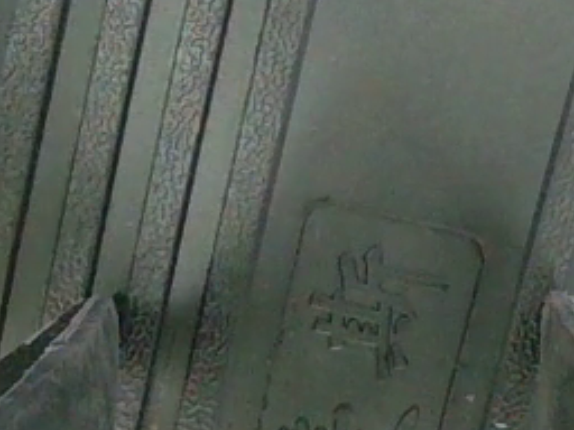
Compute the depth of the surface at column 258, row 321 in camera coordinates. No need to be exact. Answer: 15cm.
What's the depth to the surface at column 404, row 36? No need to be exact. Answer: 14cm.
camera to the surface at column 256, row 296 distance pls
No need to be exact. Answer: 15cm.
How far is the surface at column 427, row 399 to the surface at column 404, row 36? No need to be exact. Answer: 6cm.
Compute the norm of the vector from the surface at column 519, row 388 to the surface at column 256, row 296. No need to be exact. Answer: 4cm.
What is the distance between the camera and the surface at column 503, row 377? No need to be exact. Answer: 15cm.
